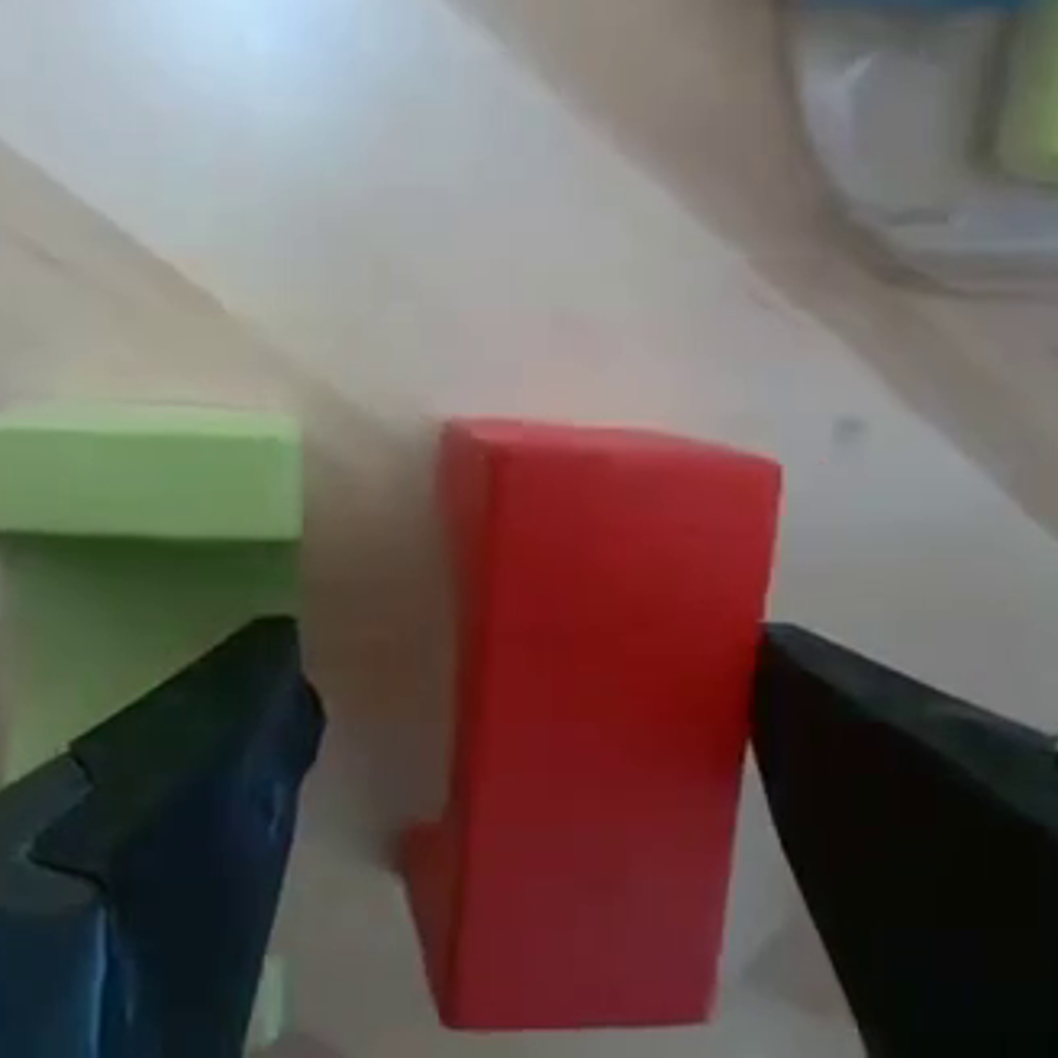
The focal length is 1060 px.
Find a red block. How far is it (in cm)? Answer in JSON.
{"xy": [608, 520], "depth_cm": 9.9}
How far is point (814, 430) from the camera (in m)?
0.134
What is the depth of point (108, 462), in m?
0.096
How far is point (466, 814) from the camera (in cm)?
10.2
